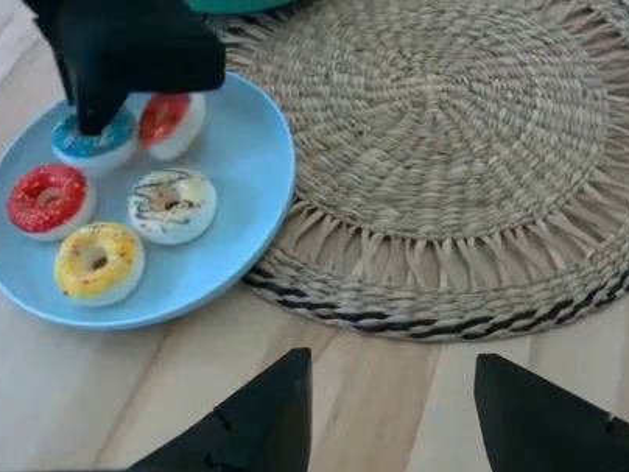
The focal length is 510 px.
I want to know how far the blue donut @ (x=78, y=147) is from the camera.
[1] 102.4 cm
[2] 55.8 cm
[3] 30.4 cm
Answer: [3]
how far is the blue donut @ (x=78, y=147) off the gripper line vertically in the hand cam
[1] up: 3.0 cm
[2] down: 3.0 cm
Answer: [1]
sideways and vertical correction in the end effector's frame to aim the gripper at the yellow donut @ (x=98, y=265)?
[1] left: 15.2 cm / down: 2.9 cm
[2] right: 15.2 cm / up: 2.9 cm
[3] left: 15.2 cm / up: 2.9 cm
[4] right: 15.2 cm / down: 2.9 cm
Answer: [1]
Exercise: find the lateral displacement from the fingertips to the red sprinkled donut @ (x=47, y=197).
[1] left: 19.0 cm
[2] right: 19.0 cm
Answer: [1]
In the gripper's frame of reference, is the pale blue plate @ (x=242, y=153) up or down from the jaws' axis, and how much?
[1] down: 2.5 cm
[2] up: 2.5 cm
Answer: [2]
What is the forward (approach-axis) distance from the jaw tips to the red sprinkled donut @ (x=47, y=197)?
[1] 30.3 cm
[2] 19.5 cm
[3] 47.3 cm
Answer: [2]
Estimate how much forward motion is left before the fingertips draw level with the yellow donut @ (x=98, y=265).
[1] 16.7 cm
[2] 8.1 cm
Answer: [1]
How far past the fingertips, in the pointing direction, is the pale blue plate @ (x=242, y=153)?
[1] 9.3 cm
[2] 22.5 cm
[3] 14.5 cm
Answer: [2]
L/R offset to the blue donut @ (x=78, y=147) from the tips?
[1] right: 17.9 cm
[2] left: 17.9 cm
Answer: [2]
